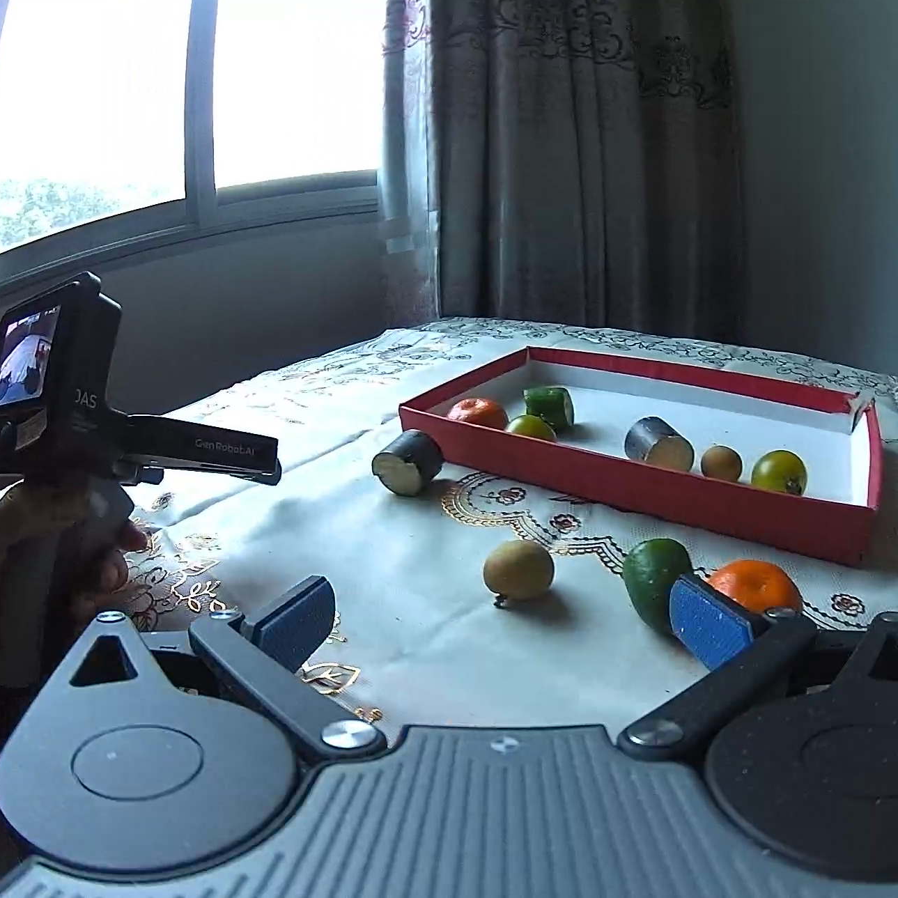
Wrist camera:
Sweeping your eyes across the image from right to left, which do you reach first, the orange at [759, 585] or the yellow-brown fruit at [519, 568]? the orange
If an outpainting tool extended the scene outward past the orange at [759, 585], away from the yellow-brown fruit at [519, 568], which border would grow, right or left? right
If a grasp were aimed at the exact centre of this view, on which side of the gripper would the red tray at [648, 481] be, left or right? right
